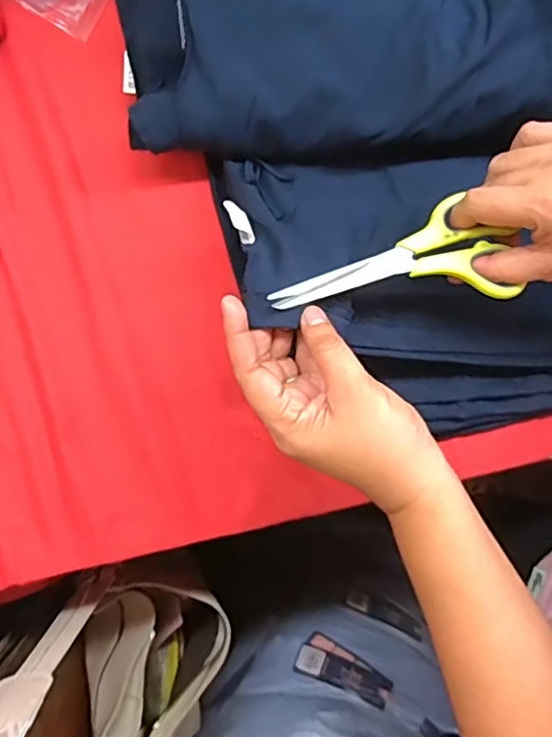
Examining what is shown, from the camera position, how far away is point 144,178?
18.69 inches

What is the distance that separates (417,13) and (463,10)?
3.2 centimetres

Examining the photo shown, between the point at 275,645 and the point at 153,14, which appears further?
the point at 275,645

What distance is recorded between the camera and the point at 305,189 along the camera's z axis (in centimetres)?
45.3

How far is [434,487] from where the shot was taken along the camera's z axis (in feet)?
1.17

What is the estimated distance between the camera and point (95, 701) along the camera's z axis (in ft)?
2.26

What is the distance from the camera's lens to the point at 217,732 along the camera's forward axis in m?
0.81

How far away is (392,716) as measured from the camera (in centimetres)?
81.3

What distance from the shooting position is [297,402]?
0.36 m

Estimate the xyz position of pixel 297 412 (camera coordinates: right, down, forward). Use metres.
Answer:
(0.012, 0.024, 0.362)

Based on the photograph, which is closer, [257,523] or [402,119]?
[402,119]

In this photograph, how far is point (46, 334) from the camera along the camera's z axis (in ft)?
1.57

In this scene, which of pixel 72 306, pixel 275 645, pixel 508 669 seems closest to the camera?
pixel 508 669

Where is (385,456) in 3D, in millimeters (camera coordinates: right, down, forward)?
(62, 47, 351)

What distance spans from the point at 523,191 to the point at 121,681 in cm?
61.9

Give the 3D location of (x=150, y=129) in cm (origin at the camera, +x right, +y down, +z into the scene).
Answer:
(-9.2, -17.5, 41.1)

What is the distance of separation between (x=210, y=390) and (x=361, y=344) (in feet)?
0.45

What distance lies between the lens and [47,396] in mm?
483

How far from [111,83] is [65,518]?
35.1 cm

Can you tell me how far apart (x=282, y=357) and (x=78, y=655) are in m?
0.49

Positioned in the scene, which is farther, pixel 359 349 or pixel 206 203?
pixel 206 203

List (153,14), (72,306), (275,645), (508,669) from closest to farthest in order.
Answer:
(508,669) < (153,14) < (72,306) < (275,645)

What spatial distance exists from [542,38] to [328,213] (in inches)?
7.56
